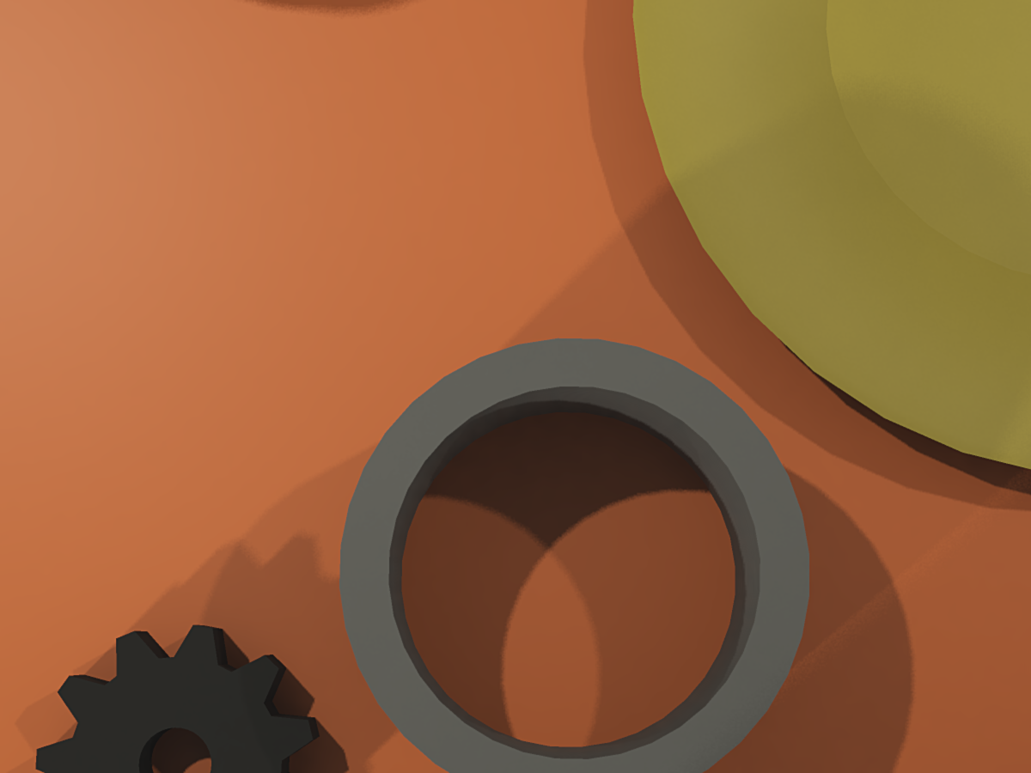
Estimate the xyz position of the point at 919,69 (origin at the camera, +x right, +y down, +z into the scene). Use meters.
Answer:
(0.094, -0.074, 0.476)

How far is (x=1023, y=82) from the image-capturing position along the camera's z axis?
18.72 inches

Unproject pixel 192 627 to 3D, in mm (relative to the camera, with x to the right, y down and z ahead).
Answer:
(-71, 53, 448)

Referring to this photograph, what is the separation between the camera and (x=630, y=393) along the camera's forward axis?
42.2cm

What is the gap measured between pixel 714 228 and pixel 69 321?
150mm

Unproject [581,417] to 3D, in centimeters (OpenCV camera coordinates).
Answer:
(1.5, 0.7, 47.0)

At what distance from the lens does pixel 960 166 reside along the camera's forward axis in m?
0.473

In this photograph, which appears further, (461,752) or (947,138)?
(947,138)

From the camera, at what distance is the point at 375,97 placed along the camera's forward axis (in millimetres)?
479

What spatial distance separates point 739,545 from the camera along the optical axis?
1.479 feet

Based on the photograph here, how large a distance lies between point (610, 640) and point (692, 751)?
55 mm

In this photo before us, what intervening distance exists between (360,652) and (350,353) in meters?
0.084

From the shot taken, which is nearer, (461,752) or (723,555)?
(461,752)

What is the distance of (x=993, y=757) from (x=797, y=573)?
80 mm

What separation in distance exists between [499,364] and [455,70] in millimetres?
91

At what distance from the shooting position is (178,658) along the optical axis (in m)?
0.447

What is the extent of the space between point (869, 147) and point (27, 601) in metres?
0.219

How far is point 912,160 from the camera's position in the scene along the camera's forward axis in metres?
0.473

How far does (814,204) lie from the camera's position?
0.465m

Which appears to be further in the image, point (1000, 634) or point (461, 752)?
point (1000, 634)

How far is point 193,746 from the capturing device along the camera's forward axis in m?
0.461
